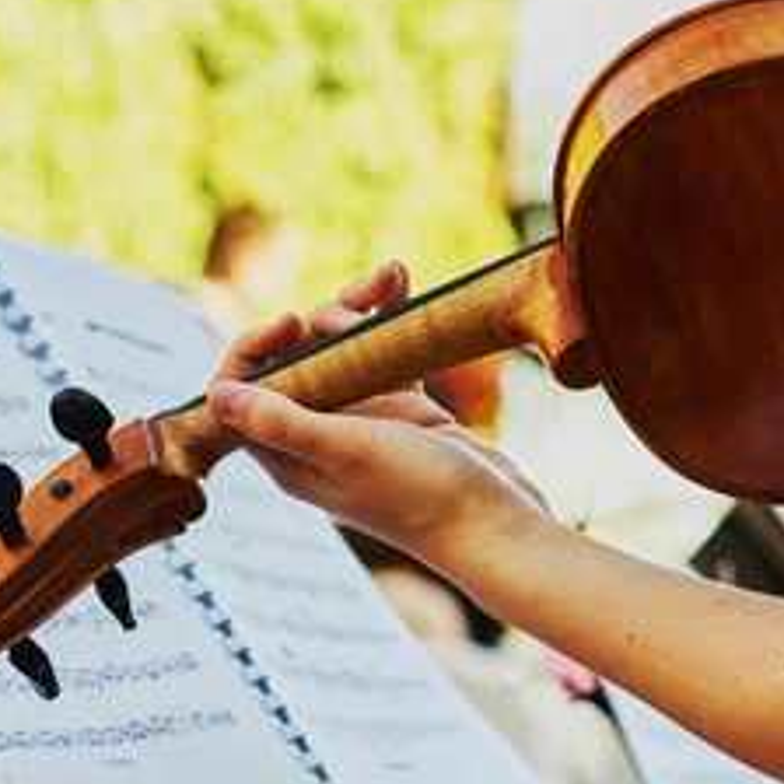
(1) Please determine whether the spot at [127, 719] is closer to the camera than the spot at [761, 624]. (Y/N)
Solution: N
(2) How far is the spot at [383, 393] from the spot at [127, 719]? Round it. Reply in plain English.
Solution: They're about 0.2 m apart.
(3) The violin neck located at [407, 351] — depth? Round it. Reply in plain English.
Solution: It's about 1.2 m away.
(4) Work out how far the spot at [383, 393] is from the camera's viewpoint. Round it. Reply in plain English.
Solution: Estimated at 1.2 m.
